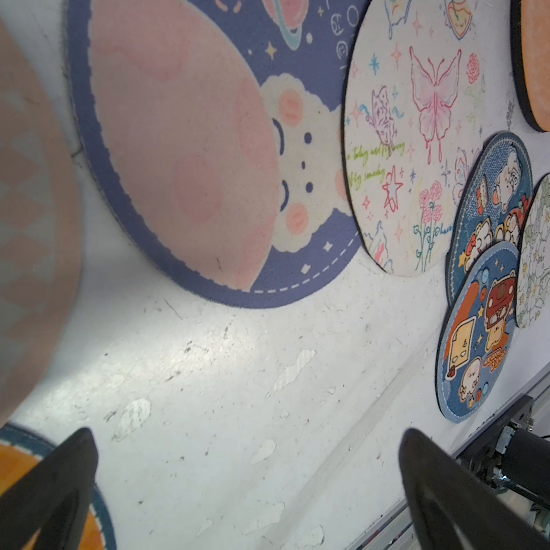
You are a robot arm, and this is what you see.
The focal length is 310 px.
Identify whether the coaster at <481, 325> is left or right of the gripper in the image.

right

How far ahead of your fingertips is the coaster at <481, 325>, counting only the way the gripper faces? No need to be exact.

19 cm

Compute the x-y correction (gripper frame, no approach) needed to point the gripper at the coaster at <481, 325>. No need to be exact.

right by 23 cm, then down by 10 cm

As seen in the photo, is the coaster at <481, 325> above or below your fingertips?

above

